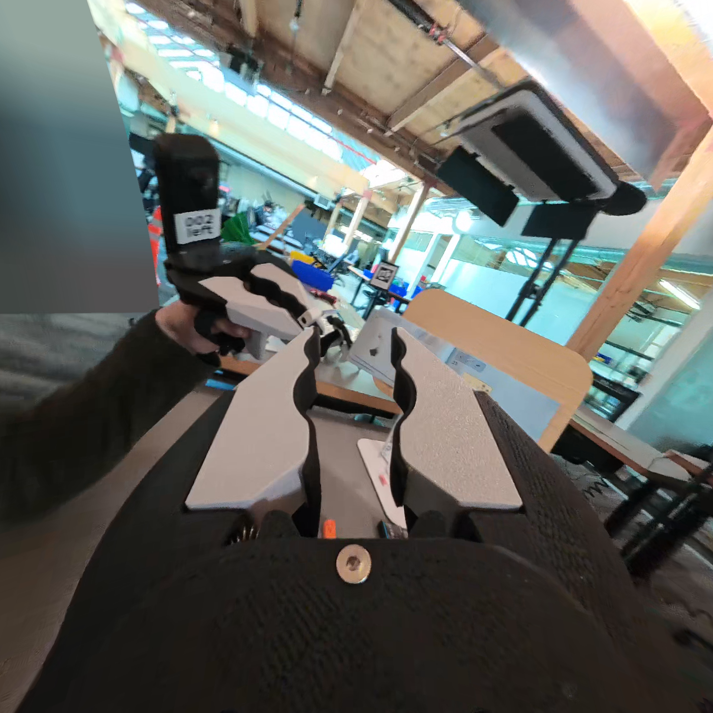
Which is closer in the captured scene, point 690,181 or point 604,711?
point 604,711

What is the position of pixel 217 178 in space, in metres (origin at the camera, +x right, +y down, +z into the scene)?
(-0.112, -0.144, 0.241)

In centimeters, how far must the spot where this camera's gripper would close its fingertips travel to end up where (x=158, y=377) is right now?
24.0

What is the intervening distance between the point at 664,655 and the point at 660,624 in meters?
0.230

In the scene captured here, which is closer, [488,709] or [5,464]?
[488,709]

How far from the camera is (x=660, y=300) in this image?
4.268 m

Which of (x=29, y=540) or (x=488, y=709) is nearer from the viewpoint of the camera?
(x=488, y=709)

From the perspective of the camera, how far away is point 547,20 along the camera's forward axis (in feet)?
5.370

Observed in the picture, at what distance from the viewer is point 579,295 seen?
4.234 metres

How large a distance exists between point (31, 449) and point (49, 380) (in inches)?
63.21

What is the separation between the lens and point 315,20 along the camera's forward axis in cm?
388.5

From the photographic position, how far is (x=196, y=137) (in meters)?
0.221

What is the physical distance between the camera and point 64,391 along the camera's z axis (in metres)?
0.290

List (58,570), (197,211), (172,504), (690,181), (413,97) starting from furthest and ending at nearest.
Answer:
(413,97) → (690,181) → (58,570) → (197,211) → (172,504)

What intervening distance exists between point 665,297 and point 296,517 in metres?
5.833

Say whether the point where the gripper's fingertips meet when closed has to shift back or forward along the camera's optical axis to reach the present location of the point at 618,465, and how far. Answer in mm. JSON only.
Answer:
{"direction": "forward", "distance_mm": 1279}

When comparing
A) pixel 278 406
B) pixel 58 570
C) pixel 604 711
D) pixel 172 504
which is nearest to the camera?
pixel 604 711

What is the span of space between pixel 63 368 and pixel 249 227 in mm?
3394

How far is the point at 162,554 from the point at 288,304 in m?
0.191

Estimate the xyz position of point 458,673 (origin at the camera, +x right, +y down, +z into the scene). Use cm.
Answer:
(1.3, 4.2, 3.9)

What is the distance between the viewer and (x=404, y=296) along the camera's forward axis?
4634 millimetres

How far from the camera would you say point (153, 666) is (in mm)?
40

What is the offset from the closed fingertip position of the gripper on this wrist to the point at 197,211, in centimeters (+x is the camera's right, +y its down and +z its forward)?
(-13.3, -10.8, 9.7)

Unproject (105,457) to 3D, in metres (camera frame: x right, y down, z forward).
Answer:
(-0.251, 0.101, 0.299)

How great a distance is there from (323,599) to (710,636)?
2935 mm

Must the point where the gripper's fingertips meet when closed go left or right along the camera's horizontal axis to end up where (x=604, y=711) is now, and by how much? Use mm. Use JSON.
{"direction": "right", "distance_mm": 31}

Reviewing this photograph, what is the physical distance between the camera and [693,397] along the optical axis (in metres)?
2.879
